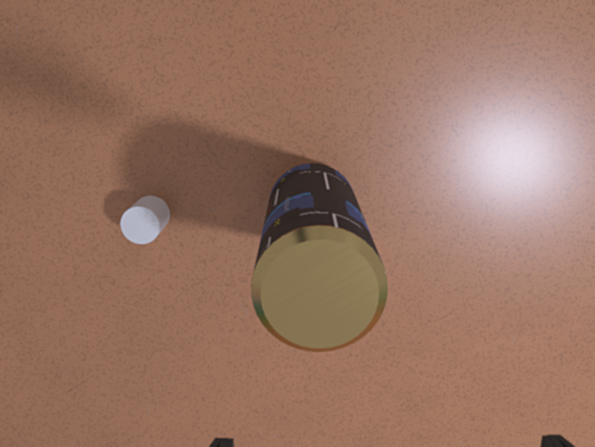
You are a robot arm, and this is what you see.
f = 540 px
<question>Is the cap at [145, 220] in excess of 20 cm from the lens?
A) No
B) Yes</question>
<answer>B</answer>
<question>How far does the can at [317, 264] lie from the point of view of this shot?
A) 20.0 cm
B) 13.7 cm</question>
<answer>A</answer>
<question>What's the camera's distance to the spot at pixel [149, 421]?
A) 168.1 cm
B) 79.8 cm
C) 37.9 cm
D) 354.3 cm</question>
<answer>C</answer>
<question>Estimate how far from the lens the spot at pixel [326, 134] is.
A) 31.9 cm
B) 63.5 cm</question>
<answer>A</answer>
<question>Report the depth value at the spot at pixel [238, 363].
A) 36.5 cm
B) 25.0 cm</question>
<answer>A</answer>
